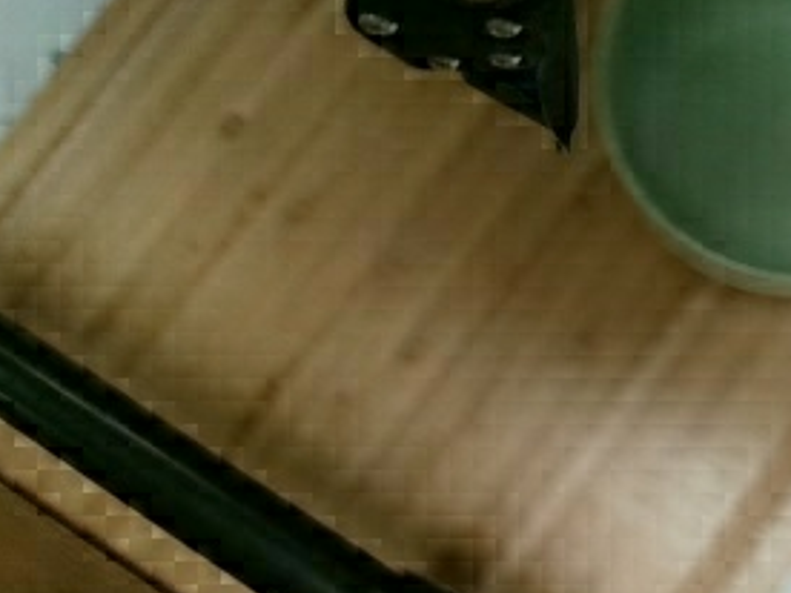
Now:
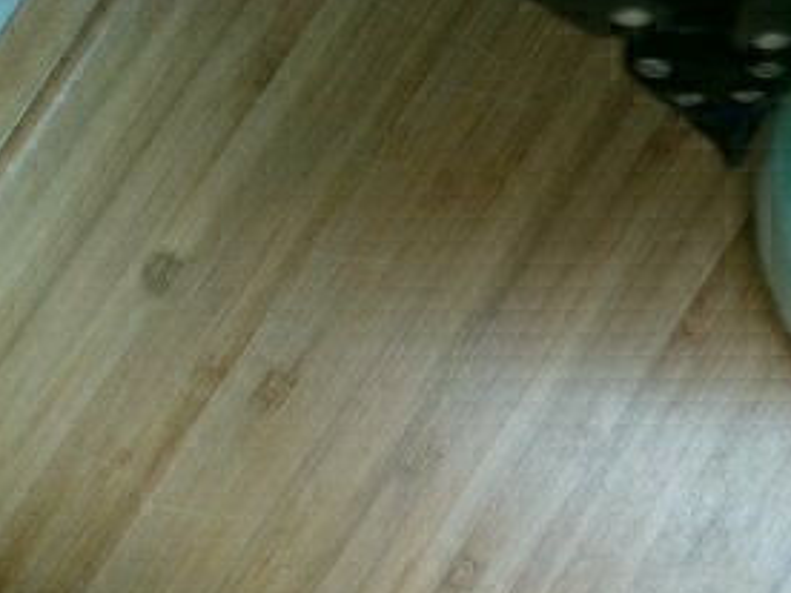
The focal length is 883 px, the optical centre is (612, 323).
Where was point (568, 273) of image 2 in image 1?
[506, 151]
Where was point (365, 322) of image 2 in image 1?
[365, 172]
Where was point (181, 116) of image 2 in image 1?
[256, 24]
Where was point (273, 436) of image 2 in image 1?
[296, 244]
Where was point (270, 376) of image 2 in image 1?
[298, 203]
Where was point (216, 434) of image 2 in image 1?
[258, 239]
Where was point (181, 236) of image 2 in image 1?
[246, 101]
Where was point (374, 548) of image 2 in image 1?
[356, 325]
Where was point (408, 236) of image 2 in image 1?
[399, 117]
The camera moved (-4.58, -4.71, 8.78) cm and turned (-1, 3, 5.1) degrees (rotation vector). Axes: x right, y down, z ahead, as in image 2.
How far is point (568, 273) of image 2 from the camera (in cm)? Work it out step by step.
Same point in image 1: (506, 151)
Lens distortion: small
With the camera's turn undone = (506, 151) rotated by (1, -3, -5.1) degrees = (443, 146)
Disparity in y = 146 − 273 = -127 px
Pixels from centre = 146 − 323 = -177 px
Depth = (focal length × move down − pixels from centre × move ahead) / disparity = (883 × (-4.71) − (-177) × 8.78) / (-127) = (-4158.93 − (-1554.06)) / (-127) = -2604.87 / (-127) = 20.5 cm
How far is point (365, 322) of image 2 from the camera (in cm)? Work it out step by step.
Same point in image 1: (365, 172)
Lens distortion: small
With the camera's turn undone = (365, 172) rotated by (1, -3, -5.1) degrees = (300, 179)
Disparity in y = 179 − 322 = -143 px
Pixels from centre = 179 − 323 = -144 px
Depth = (focal length × move down − pixels from centre × move ahead) / disparity = (883 × (-4.71) − (-144) × 8.78) / (-143) = (-4158.93 − (-1264.32)) / (-143) = -2894.61 / (-143) = 20.2 cm
